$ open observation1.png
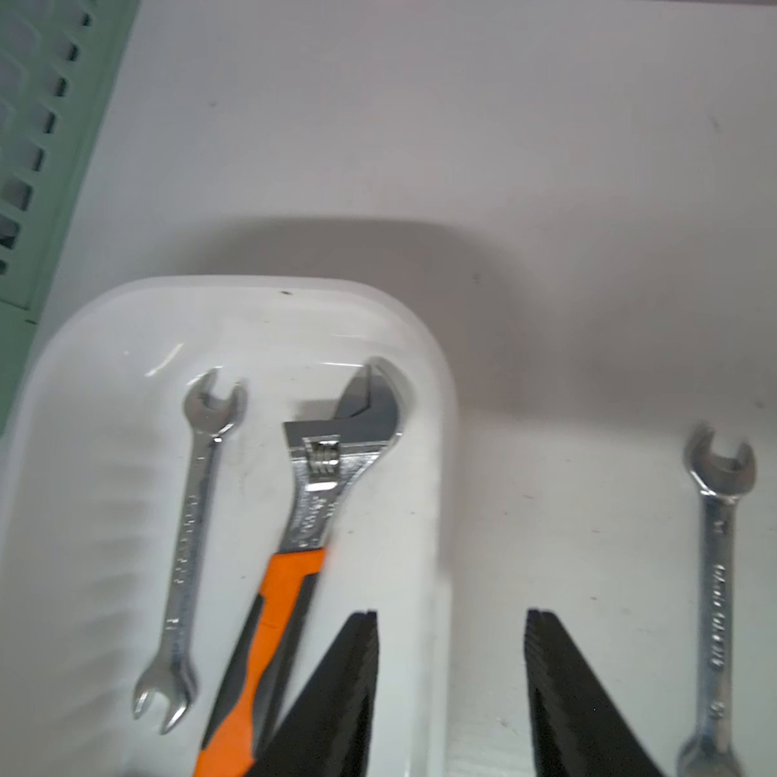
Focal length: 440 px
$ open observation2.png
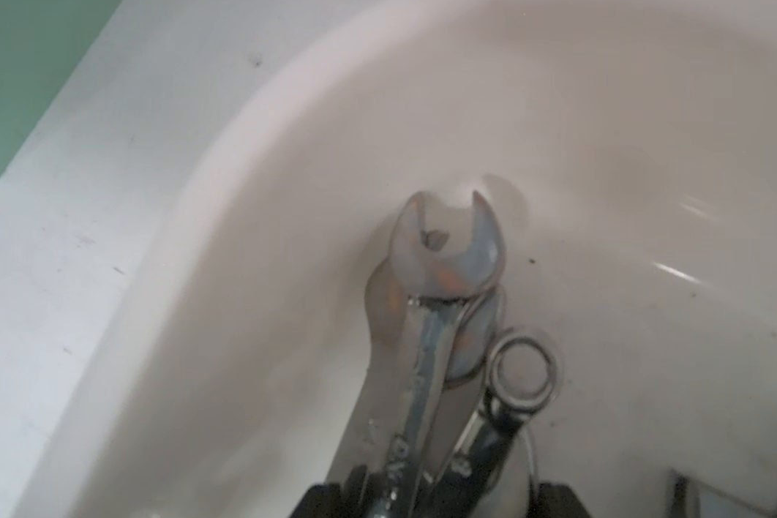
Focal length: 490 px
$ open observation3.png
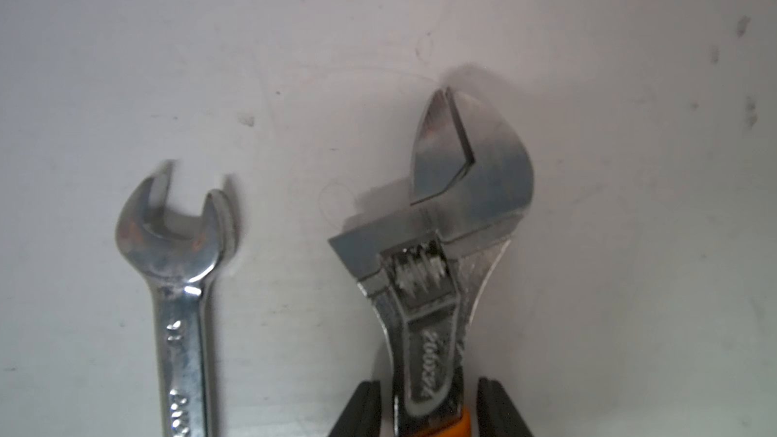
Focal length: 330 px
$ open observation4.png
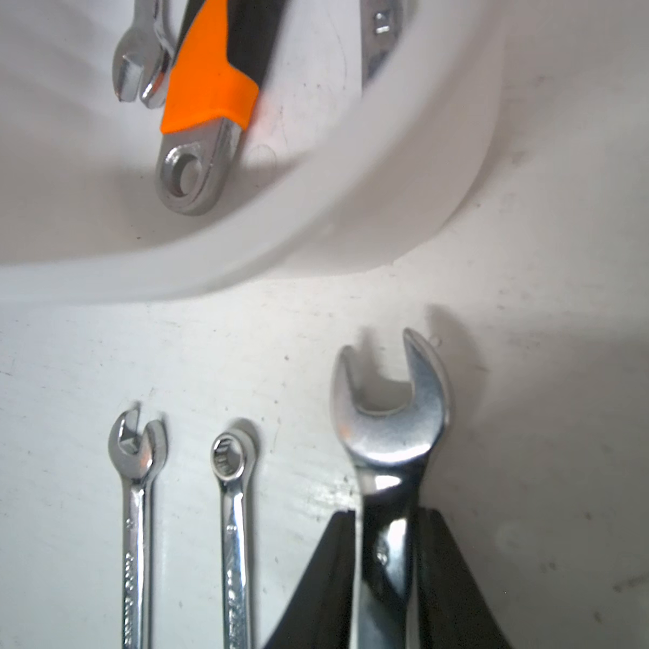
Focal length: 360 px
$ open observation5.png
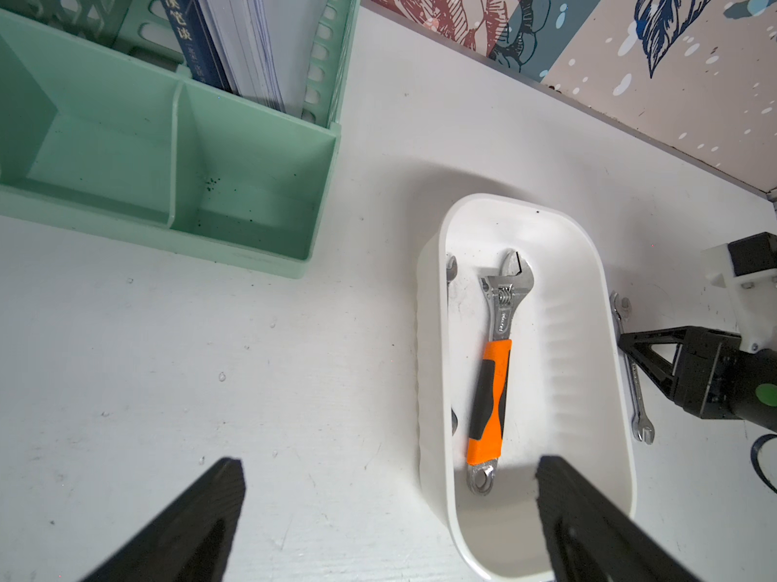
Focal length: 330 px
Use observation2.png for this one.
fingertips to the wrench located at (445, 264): 4.5cm
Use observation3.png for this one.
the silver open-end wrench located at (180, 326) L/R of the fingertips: left
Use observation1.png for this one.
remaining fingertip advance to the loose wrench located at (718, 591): 7.3cm
